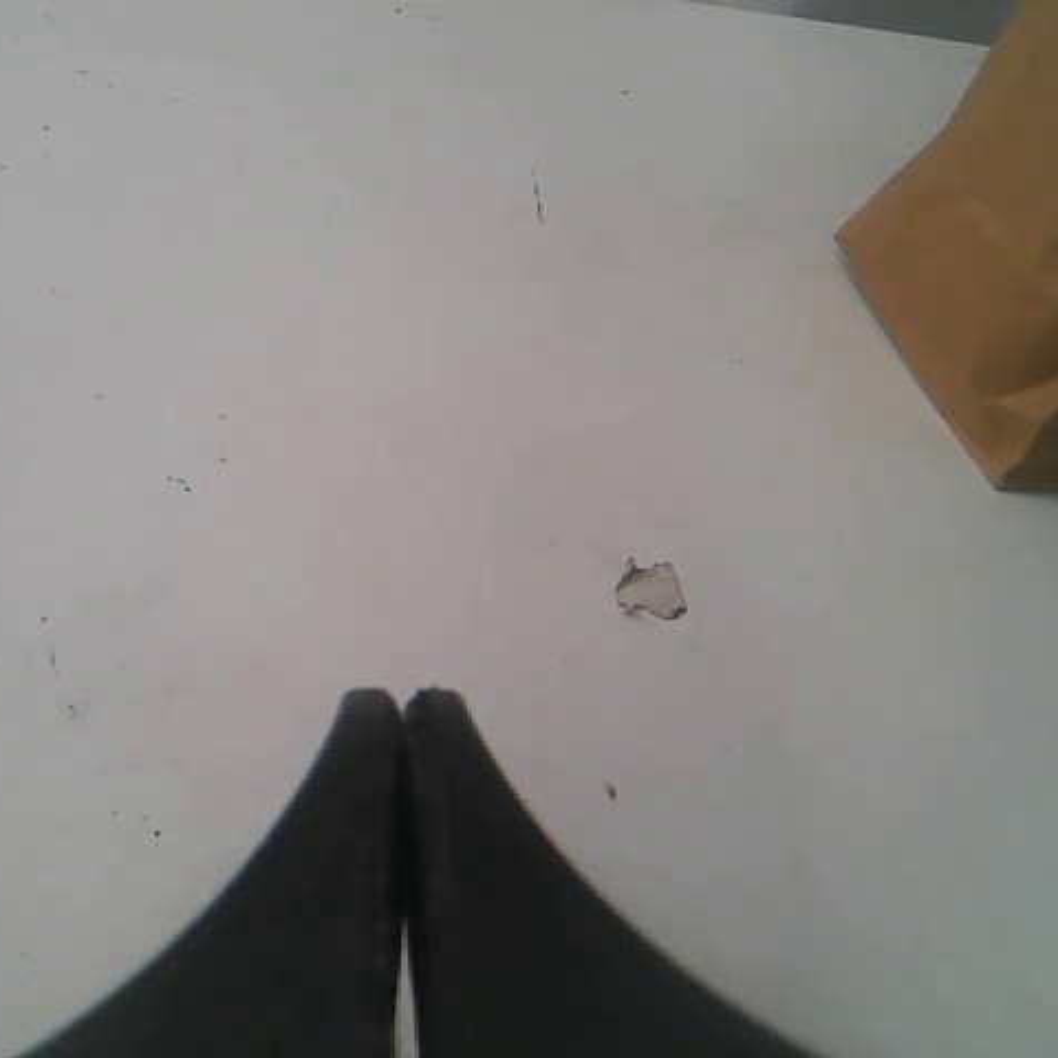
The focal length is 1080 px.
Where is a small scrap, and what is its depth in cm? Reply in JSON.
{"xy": [649, 587], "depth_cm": 31.6}
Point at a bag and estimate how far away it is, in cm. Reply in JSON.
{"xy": [997, 289], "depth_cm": 35.3}
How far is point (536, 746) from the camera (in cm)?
27.2
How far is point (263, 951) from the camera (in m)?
0.070
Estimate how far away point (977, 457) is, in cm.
37.6
